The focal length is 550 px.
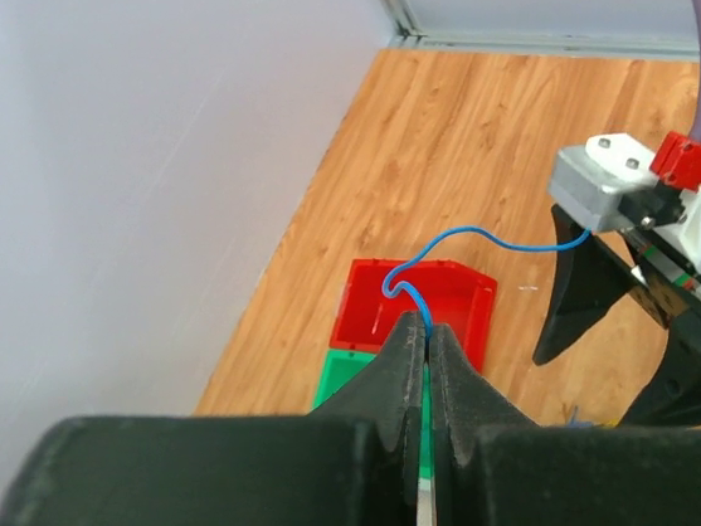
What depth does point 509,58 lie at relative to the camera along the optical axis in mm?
831

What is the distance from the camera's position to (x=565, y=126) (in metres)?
0.730

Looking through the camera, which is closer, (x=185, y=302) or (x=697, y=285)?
(x=697, y=285)

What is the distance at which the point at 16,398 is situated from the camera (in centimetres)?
63.2

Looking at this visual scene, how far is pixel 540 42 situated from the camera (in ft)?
2.823

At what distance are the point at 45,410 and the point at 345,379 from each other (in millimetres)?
334

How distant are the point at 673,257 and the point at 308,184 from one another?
28.25 inches

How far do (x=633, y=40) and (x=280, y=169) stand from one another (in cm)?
58.3

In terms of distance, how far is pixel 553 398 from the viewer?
589mm

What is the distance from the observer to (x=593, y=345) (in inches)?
23.26

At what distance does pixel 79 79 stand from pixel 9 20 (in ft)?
0.251

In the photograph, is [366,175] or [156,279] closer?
[156,279]

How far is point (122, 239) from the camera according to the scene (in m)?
0.687

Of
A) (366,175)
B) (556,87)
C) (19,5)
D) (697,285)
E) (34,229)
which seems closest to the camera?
(697,285)

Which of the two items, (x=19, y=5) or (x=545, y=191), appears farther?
(x=545, y=191)

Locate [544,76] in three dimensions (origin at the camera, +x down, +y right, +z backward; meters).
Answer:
(-0.282, 0.292, -0.784)

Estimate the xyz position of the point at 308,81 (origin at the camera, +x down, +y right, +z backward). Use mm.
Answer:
(-285, -62, -866)

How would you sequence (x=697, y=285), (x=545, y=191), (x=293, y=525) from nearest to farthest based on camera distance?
(x=293, y=525) → (x=697, y=285) → (x=545, y=191)

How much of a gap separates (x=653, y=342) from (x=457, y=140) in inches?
16.14

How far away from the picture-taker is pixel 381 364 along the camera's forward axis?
0.107 m

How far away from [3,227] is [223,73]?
318 mm

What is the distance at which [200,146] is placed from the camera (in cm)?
74.1

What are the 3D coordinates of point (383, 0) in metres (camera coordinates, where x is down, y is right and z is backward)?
(-0.463, 0.059, -0.956)
